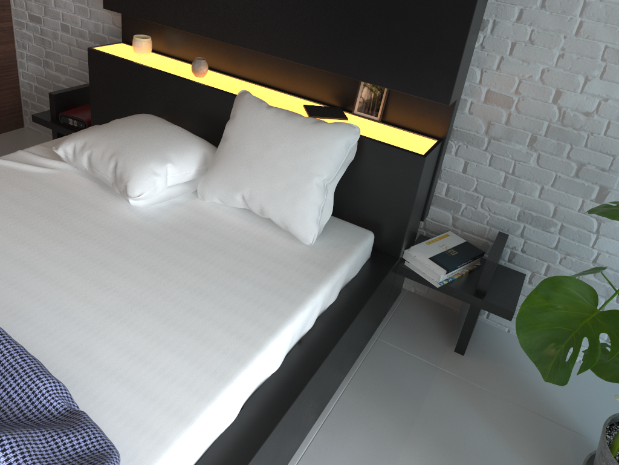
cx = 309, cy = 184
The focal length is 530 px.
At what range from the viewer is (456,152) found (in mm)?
2125

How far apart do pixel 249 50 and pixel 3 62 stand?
1.75 meters

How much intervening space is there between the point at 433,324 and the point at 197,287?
1.13 metres

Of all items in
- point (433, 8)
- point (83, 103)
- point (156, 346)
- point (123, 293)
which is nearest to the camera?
point (156, 346)

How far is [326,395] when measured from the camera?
5.65ft

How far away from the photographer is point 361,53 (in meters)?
1.97

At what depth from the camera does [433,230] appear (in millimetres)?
2292

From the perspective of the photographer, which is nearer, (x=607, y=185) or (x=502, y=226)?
(x=607, y=185)

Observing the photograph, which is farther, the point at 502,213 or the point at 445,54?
the point at 502,213

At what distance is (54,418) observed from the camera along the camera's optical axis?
104 centimetres

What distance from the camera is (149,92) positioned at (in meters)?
2.39

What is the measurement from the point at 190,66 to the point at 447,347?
1.65 metres

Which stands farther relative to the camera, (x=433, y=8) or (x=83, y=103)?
(x=83, y=103)

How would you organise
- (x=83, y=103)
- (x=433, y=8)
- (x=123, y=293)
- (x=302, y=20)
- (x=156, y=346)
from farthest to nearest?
(x=83, y=103) → (x=302, y=20) → (x=433, y=8) → (x=123, y=293) → (x=156, y=346)

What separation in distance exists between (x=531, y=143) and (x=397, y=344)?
93 centimetres

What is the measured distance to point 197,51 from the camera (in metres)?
2.47

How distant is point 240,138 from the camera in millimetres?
1956

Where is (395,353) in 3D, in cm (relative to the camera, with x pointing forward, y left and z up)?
(209, -34, -66)

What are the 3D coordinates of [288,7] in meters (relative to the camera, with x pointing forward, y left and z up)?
(2.05, 0.08, 0.68)

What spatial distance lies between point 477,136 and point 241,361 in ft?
4.11

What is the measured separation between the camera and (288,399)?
55.4 inches

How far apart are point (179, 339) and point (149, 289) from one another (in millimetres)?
228

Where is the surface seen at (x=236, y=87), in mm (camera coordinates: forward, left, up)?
(2268, 309, 413)
